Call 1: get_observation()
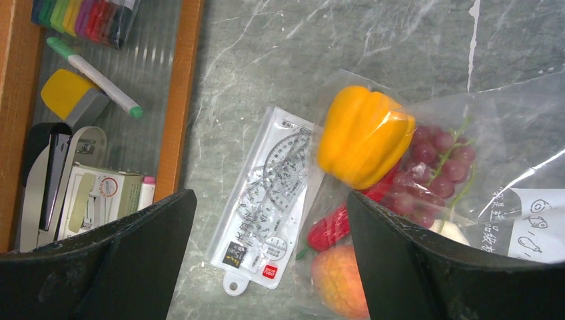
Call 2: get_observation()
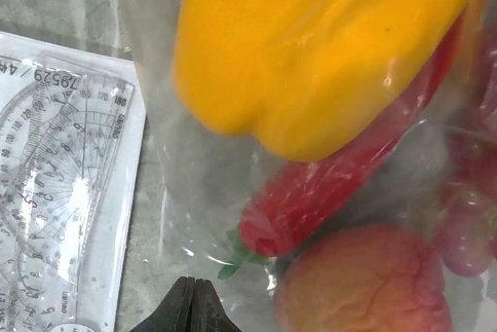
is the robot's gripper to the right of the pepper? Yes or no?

no

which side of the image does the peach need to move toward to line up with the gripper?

left

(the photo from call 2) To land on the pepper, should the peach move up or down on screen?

up

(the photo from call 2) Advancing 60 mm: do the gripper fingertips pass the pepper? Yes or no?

yes

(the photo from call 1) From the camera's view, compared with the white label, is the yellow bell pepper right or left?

left

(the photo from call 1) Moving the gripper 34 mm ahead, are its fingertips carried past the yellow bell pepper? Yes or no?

no

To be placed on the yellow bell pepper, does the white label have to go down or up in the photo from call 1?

up

